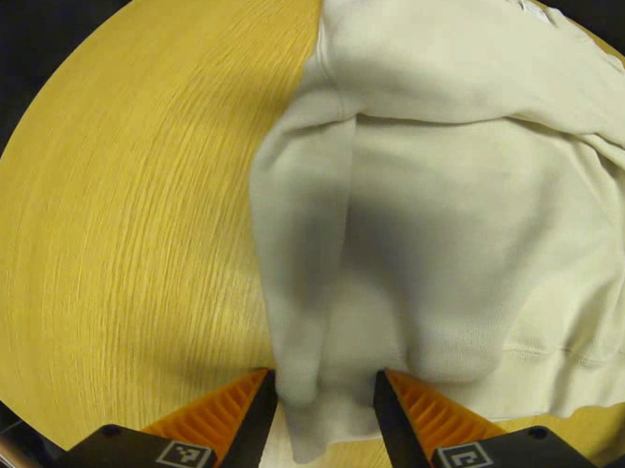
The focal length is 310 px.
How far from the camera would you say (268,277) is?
0.141 m

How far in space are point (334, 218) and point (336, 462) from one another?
175mm

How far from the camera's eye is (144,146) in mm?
158

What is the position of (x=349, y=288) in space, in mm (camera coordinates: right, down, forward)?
(17, 30, 141)

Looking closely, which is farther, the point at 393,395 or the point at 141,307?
the point at 141,307

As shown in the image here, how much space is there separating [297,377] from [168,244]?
104mm

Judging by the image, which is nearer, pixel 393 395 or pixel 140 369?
pixel 393 395

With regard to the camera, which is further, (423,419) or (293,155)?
(293,155)

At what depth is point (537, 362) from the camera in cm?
12.5

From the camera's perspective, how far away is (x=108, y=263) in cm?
15.1

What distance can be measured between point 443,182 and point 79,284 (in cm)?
22.8

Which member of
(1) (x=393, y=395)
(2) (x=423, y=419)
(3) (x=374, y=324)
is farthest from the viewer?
(3) (x=374, y=324)

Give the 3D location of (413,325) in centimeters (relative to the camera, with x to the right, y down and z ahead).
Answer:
(4.8, 4.9, 13.0)

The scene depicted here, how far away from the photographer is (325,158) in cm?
14.2

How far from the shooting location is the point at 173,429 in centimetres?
7.4

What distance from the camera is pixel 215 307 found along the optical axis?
14.7 cm

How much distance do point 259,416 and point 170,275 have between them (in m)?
0.095

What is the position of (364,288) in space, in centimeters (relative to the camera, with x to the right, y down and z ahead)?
(2.5, 3.0, 14.0)

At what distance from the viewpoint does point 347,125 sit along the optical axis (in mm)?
142

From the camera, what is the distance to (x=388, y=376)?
12.3 cm

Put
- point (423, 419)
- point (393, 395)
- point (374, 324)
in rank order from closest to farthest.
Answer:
point (423, 419), point (393, 395), point (374, 324)

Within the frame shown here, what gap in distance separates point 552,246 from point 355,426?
0.517 feet

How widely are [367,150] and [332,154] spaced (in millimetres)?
18
